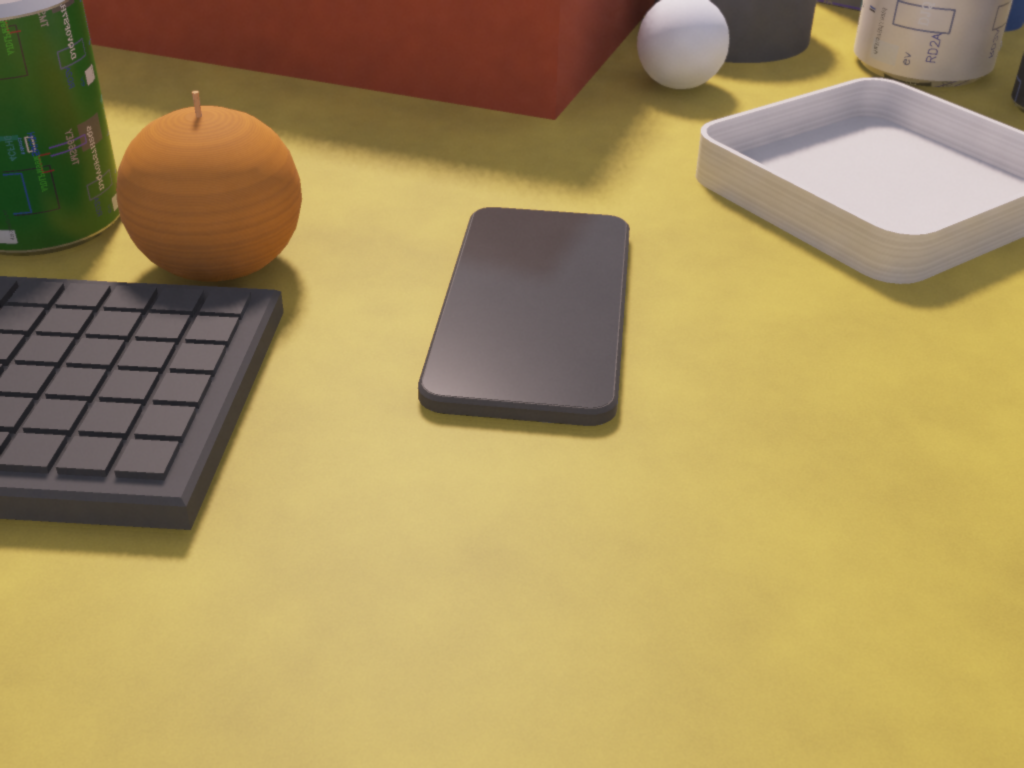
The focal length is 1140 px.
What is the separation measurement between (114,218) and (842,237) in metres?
0.331

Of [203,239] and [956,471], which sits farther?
[203,239]

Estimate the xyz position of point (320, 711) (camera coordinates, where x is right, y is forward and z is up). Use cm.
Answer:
(-5.2, 30.9, -8.9)

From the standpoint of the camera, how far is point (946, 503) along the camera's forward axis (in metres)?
0.383

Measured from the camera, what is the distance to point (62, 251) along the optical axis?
509mm

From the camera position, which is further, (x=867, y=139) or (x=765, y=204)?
(x=867, y=139)

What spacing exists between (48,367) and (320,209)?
0.575 ft

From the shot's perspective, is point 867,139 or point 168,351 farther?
point 867,139

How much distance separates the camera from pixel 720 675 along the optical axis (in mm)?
322

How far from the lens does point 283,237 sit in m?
0.475

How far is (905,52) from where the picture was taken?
678 millimetres

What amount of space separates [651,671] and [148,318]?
237 mm

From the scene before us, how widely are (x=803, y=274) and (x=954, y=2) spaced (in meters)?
0.259

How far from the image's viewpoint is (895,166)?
0.590 metres

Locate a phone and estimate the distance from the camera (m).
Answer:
(531, 319), 0.455 m

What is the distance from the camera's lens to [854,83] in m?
0.627

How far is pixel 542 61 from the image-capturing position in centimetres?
62.1

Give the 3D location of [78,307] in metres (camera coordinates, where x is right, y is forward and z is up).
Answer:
(-0.169, 0.442, 0.030)
